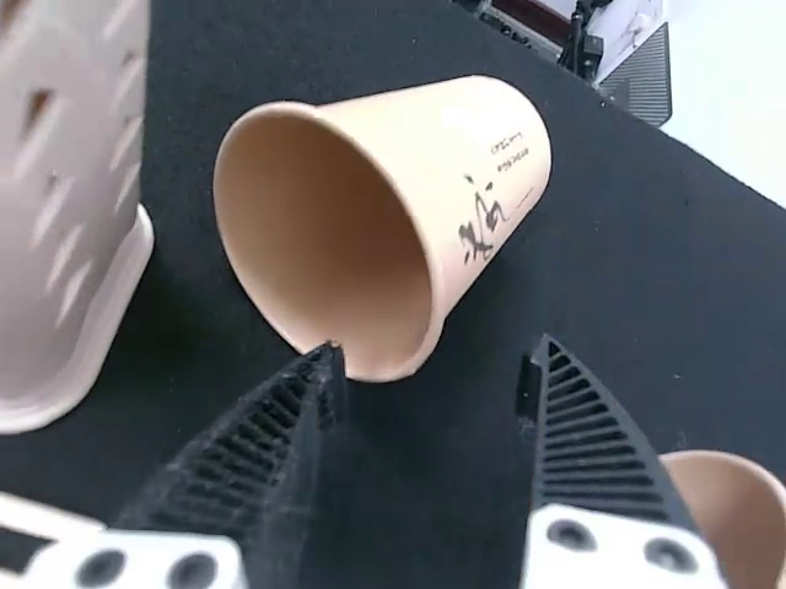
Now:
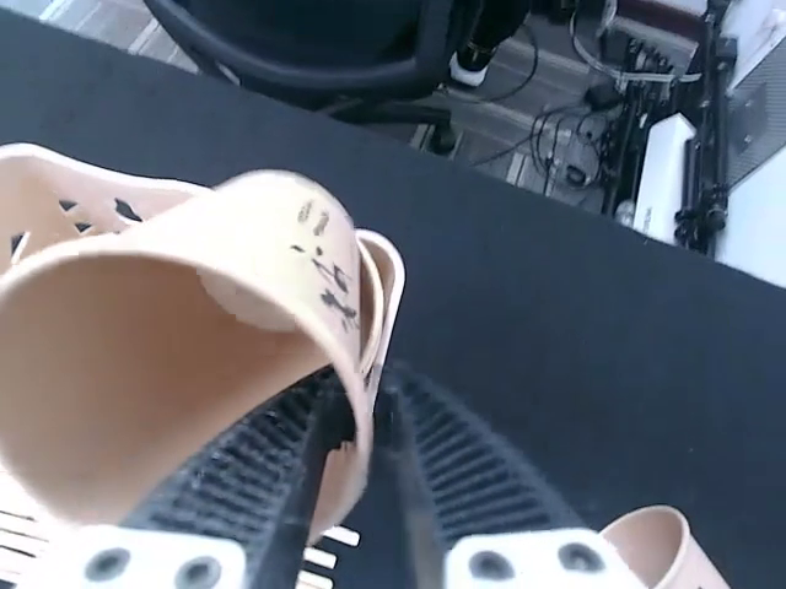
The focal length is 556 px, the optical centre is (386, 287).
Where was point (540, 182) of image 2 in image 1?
hidden
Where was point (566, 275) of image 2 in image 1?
hidden
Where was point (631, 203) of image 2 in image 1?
hidden
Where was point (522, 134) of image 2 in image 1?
hidden
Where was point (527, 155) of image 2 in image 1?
hidden
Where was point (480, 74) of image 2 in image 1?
hidden
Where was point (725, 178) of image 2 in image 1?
hidden
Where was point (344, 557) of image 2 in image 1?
out of view
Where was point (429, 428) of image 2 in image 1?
on the gripper
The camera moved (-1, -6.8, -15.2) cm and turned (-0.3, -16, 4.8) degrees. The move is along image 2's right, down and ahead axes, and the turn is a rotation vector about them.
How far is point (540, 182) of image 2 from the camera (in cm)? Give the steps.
Match in image 1: hidden, so can't triangulate
Depth ≈ 129.3 cm
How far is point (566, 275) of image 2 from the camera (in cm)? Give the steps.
Match in image 1: hidden, so can't triangulate
Depth ≈ 36.9 cm
